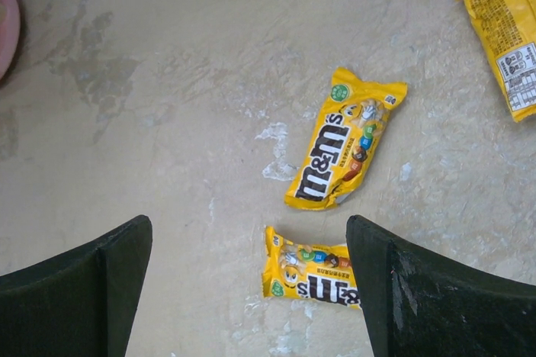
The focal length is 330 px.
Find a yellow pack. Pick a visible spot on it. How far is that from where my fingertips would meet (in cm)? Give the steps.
Where the fingertips would meet: pixel (248, 222), depth ≈ 15.0 cm
Yellow pack: pixel (359, 103), depth ≈ 28.0 cm
Ahead = object depth - fingertip depth = 28.0 - 15.0 = 13.0 cm
Right of the fingertips ≈ 9.2 cm
Down from the fingertips ≈ -8.7 cm
Straight-line distance = sqrt(ahead^2 + right^2 + down^2) = sqrt(13.0^2 + 9.2^2 + (-8.7)^2) = 18.1 cm
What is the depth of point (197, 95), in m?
0.363
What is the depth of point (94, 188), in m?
0.412
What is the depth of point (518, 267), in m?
0.244
